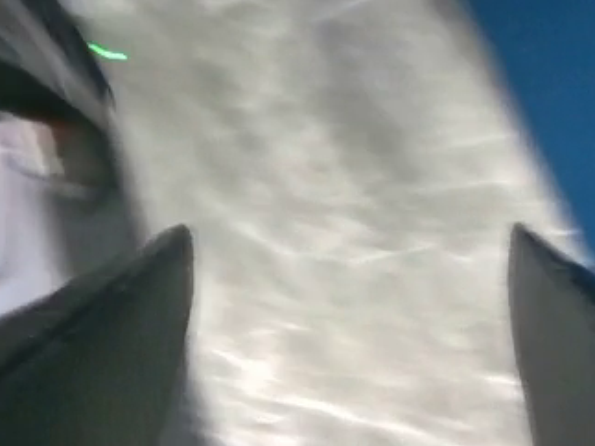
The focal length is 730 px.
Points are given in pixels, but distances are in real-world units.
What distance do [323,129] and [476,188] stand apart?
8.4cm

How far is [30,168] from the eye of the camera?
576 mm

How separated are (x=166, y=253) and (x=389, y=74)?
0.17 m

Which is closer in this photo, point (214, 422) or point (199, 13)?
point (199, 13)

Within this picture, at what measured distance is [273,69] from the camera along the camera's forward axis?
33.5 centimetres

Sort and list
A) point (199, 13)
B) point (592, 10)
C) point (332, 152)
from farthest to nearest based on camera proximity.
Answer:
point (199, 13) > point (332, 152) > point (592, 10)

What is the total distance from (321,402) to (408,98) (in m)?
0.15

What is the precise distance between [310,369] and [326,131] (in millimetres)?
111

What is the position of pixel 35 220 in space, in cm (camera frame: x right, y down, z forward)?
(-19.8, -0.4, 57.7)

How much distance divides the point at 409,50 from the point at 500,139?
0.05 metres

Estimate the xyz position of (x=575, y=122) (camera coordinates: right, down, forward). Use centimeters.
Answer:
(8.7, -3.1, 21.6)

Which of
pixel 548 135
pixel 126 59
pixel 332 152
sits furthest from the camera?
pixel 126 59

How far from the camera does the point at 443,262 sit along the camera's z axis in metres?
0.27

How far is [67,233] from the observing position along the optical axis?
532mm

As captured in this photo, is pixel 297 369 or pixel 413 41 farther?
pixel 297 369

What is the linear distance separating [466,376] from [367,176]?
0.09 metres

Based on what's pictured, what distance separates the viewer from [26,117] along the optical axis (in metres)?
0.49

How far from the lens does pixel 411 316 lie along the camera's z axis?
287 mm

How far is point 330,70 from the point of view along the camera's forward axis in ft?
1.00

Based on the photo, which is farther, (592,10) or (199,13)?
(199,13)

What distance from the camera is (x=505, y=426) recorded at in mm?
259

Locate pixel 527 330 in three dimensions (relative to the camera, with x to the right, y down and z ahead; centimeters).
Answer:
(4.0, 1.9, 12.6)

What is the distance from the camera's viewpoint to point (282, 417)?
364 millimetres
